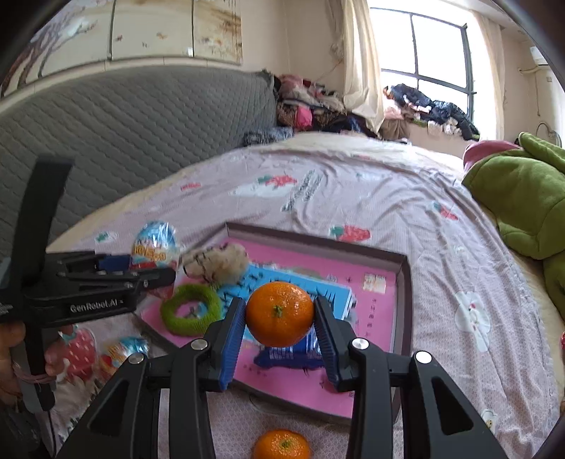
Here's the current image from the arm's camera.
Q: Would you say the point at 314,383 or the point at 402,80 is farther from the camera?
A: the point at 402,80
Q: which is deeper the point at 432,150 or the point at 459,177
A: the point at 432,150
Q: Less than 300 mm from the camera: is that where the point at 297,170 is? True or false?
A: false
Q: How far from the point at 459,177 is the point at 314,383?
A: 851 mm
